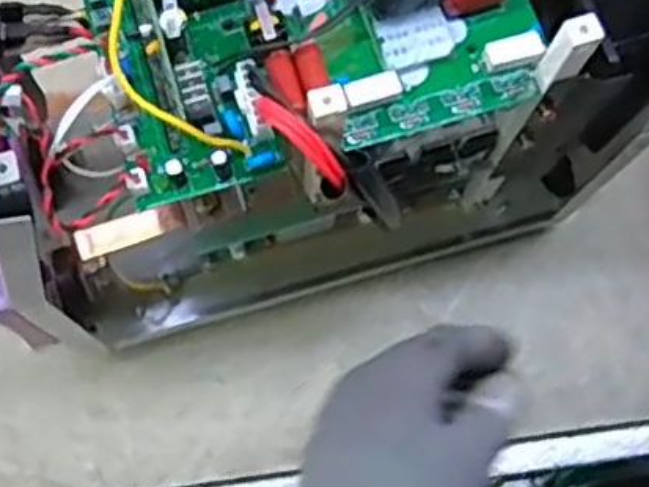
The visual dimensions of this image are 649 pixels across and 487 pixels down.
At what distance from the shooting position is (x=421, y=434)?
368 millimetres

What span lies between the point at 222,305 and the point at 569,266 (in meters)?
0.211

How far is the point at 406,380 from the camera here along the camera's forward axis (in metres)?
0.383

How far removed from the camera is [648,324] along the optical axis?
21.62 inches

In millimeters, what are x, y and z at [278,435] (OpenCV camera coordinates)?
(-26, 107, 521)

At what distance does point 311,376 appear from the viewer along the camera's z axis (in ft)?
1.751

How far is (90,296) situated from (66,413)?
76mm

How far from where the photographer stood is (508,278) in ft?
1.789

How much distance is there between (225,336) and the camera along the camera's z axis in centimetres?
53.2

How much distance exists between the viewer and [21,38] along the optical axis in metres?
0.377

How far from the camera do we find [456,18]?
374 mm

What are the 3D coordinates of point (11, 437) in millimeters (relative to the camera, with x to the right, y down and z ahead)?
(-175, 107, 512)

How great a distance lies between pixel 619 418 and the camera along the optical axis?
20.66 inches

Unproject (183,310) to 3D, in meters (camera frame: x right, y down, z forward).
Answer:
(-0.082, 0.037, 0.525)

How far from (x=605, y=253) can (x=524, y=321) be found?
7.0 centimetres
